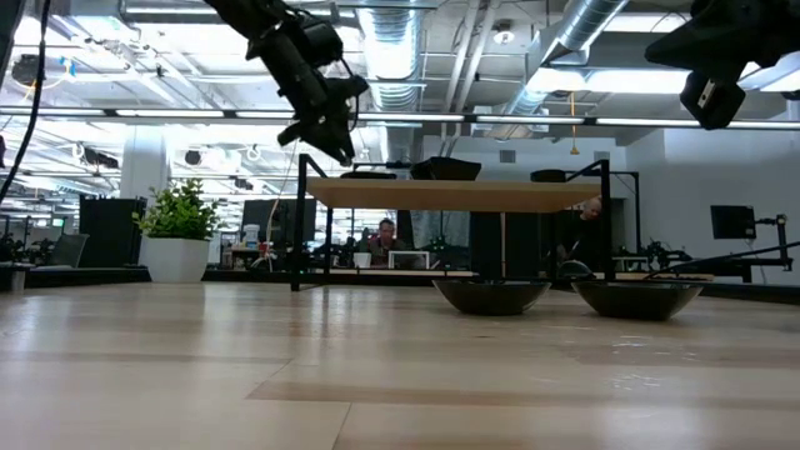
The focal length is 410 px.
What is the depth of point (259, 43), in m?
0.591
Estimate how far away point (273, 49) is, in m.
0.599
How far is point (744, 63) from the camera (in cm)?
37.1
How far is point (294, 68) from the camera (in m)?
0.608
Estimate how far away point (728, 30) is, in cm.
33.7
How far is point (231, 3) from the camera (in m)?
0.559
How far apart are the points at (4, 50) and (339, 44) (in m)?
0.417
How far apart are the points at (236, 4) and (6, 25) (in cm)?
24.9
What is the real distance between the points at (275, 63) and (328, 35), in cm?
10.6
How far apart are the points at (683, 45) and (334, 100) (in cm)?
40.9
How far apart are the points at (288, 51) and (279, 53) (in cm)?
1.3
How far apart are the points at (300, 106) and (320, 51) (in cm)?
10.2
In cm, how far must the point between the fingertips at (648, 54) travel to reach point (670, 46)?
1.8
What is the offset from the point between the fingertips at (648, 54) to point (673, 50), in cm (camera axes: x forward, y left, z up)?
-1.3, -1.4, -0.2
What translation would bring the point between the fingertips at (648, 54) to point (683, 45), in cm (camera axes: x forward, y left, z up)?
-1.9, -1.9, 0.0
